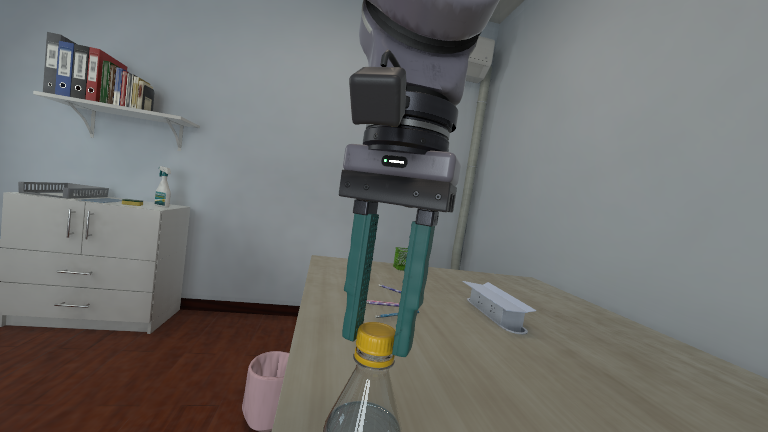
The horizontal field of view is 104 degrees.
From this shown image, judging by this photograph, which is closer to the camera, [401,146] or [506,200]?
[401,146]

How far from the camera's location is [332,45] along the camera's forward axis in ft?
7.82

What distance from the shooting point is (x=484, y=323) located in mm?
883

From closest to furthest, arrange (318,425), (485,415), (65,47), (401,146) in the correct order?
(401,146)
(318,425)
(485,415)
(65,47)

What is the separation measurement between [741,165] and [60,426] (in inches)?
103.22

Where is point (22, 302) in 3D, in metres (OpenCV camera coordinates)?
(-2.123, 0.508, 1.781)

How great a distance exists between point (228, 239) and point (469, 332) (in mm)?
2131

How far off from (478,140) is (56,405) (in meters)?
2.95

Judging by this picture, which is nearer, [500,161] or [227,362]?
[227,362]

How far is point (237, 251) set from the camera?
7.834 ft

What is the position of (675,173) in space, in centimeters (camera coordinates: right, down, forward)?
(109.6, -16.0, 114.1)

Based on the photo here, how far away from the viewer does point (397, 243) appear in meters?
2.62

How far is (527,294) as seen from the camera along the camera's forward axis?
1.29 meters

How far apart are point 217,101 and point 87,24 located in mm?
929

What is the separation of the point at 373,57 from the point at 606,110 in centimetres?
171.2

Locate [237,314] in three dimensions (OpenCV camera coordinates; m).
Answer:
(-1.156, 0.777, 2.393)

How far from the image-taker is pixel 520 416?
1.624ft

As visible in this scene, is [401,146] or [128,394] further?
[128,394]

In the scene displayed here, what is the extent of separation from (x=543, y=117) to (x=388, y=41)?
203.8 cm

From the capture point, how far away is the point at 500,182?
228.7 cm

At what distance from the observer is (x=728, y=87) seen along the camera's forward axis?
101.8 centimetres

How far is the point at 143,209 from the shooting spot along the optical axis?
185.5 cm

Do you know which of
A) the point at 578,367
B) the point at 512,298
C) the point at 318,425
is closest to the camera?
the point at 318,425
